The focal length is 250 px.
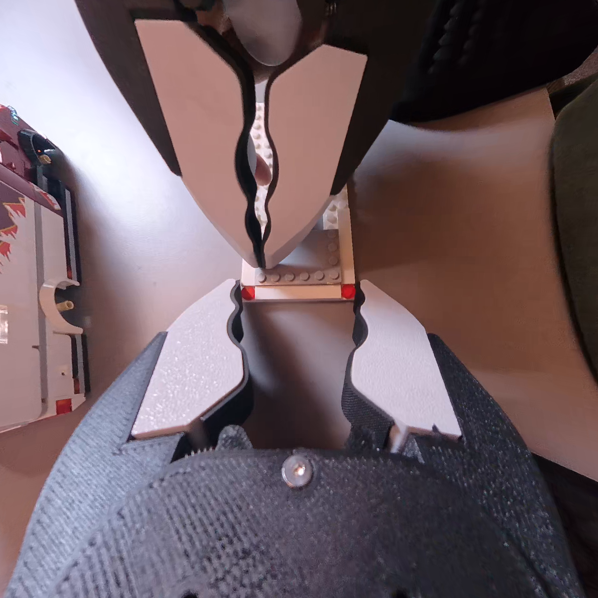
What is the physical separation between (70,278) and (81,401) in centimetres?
6.8

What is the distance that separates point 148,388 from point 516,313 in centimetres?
17.9

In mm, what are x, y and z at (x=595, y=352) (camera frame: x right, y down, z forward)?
(151, 27, 128)

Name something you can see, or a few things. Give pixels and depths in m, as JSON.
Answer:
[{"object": "pale tabletop", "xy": [135, 194], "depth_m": 0.166}, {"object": "flat plastic brick assembly", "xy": [297, 284], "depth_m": 0.140}]

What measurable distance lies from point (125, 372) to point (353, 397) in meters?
0.068

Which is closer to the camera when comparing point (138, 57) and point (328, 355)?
point (138, 57)

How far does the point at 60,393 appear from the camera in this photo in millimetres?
119

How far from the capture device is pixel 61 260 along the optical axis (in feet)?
0.463

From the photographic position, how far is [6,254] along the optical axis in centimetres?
11.3

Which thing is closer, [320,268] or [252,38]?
[252,38]

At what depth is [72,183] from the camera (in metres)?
0.169

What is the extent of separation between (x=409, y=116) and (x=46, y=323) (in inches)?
9.66

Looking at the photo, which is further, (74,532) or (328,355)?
(328,355)

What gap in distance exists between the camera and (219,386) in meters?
0.071

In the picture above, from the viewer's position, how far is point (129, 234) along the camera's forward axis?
15.9 cm

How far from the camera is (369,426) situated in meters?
0.070

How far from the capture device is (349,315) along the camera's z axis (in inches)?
5.60

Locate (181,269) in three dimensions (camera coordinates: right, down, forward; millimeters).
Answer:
(-71, -18, 152)
